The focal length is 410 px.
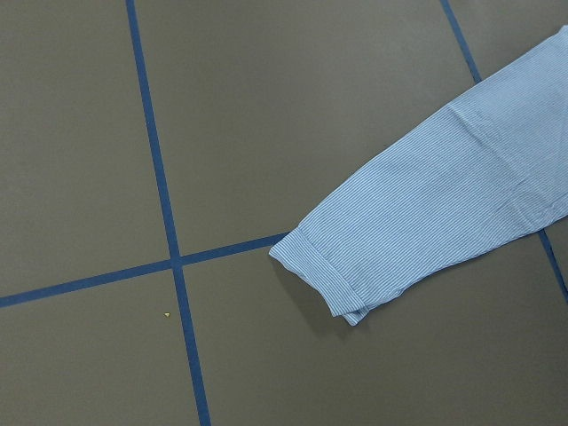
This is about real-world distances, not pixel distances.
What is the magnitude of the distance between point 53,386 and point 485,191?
496 mm

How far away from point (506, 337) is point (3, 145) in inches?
22.81

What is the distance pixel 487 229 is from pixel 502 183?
0.061 meters

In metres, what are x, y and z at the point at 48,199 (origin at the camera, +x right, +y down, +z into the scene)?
(-0.252, -0.017, 0.440)

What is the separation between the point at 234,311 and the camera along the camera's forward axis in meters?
0.421

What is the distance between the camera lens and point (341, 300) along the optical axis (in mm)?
413

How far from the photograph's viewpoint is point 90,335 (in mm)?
405

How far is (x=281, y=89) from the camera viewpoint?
19.49 inches

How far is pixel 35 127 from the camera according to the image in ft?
1.515

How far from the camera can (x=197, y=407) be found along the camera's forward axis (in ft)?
1.292

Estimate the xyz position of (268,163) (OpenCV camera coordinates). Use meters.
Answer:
(-0.018, -0.059, 0.468)

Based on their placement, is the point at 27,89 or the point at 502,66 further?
the point at 502,66

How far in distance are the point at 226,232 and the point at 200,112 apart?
14.8 cm

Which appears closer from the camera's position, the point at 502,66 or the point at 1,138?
the point at 1,138

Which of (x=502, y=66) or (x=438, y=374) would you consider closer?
(x=438, y=374)

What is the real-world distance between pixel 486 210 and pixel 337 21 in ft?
0.974

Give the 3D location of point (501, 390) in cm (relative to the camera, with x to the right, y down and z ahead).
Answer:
(22.0, 17.8, 41.6)

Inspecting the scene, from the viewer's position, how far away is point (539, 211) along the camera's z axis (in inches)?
18.49

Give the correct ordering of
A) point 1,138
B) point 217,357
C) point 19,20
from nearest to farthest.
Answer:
1. point 217,357
2. point 1,138
3. point 19,20

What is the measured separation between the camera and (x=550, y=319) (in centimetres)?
43.9

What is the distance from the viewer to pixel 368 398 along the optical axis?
0.406 m

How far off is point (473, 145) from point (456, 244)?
0.411 ft

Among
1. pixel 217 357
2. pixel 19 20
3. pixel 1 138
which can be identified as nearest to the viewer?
pixel 217 357
